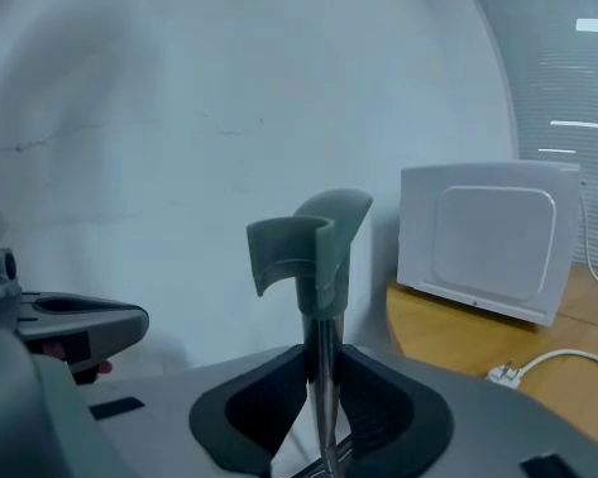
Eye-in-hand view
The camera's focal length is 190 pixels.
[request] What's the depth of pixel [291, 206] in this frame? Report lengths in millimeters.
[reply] 314
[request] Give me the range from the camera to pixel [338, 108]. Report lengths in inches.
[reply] 13.4
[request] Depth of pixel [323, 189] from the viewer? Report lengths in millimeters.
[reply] 343
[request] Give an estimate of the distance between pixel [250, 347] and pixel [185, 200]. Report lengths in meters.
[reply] 0.249
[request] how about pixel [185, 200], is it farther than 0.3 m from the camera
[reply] Nope.
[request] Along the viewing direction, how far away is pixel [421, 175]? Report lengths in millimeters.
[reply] 294
